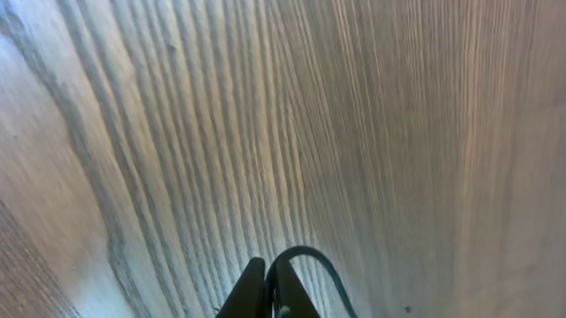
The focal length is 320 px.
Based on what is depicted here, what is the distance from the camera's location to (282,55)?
0.170 metres

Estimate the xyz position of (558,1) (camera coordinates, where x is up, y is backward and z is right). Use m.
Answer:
(0.106, -0.217, 0.185)

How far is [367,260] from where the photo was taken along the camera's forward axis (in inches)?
9.41

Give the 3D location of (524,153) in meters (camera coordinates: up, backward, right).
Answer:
(0.004, -0.256, 0.194)

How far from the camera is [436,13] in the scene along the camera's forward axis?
7.52 inches

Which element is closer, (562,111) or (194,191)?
(194,191)

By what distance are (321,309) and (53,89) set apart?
0.734 ft

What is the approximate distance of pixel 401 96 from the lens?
7.95 inches

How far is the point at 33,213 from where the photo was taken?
15.5cm

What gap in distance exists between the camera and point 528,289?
1.066 feet

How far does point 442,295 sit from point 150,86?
29.2 centimetres

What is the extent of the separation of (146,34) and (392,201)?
7.35 inches

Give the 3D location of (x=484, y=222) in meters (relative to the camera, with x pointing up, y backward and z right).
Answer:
(-0.054, -0.268, 0.170)

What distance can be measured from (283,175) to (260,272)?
0.376ft

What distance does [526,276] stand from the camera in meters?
0.316

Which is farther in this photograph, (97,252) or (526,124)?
(526,124)

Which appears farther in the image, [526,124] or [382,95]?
[526,124]

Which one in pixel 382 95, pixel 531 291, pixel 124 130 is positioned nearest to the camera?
pixel 124 130

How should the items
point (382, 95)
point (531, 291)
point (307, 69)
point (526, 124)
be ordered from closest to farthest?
point (307, 69)
point (382, 95)
point (526, 124)
point (531, 291)

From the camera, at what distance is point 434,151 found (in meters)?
0.225

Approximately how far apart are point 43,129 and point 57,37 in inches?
1.71

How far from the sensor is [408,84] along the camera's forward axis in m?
0.201

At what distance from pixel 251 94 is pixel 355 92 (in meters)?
0.064
